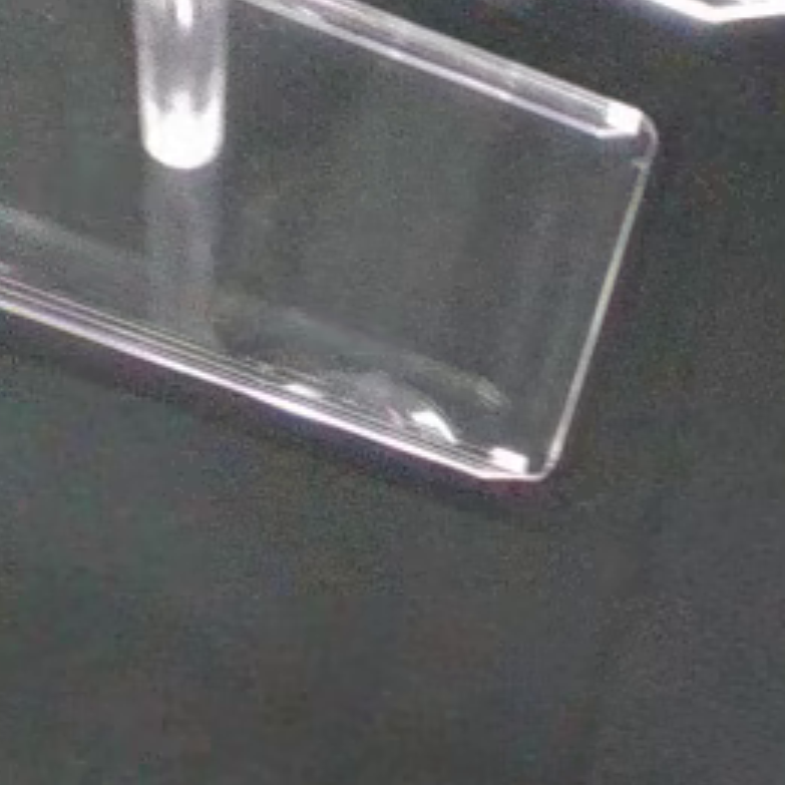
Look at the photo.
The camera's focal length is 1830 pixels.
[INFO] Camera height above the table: 38 cm.
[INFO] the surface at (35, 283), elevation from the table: 0 cm.
